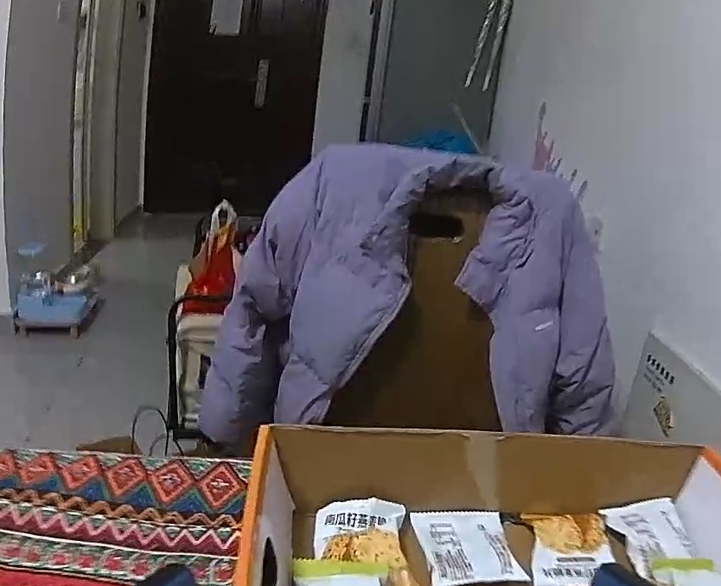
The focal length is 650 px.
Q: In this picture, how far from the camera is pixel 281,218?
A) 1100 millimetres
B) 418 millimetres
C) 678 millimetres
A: A
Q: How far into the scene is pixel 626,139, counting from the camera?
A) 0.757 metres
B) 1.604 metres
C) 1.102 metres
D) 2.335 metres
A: B
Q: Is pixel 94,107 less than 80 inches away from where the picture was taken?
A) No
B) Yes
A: A
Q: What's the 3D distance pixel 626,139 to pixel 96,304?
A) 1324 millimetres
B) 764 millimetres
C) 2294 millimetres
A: C
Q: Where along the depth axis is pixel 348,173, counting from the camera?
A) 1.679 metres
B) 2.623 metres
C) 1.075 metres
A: C
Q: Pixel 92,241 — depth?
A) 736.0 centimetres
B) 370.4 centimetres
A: B
